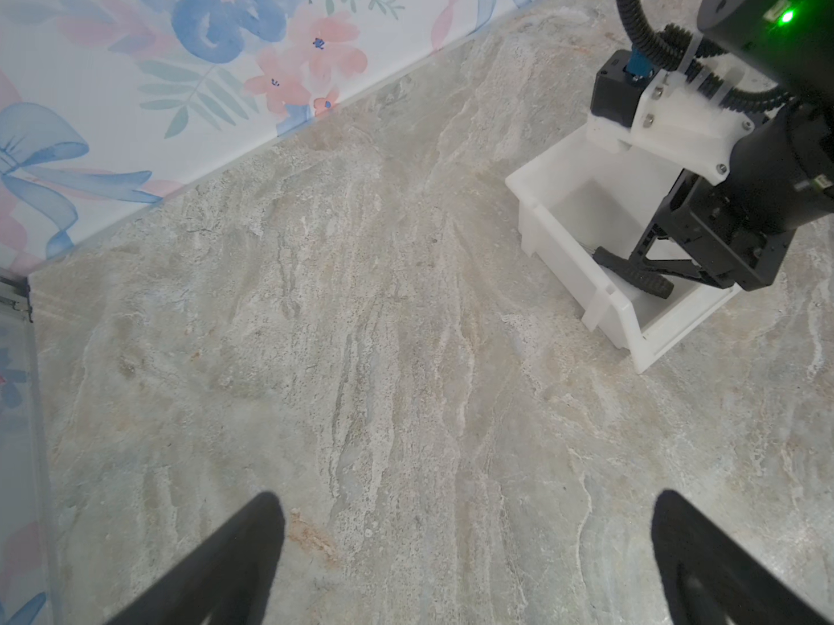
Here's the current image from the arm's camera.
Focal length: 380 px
Looking down the gripper's axis, the fingertips are behind the screwdriver handle by 24.9 cm.
The bin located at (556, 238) lies ahead of the gripper tips, along the gripper axis, by 22.7 cm.
For alignment with the bin, the direction of travel is right.
With the gripper as reference, the screwdriver handle sits to the right.
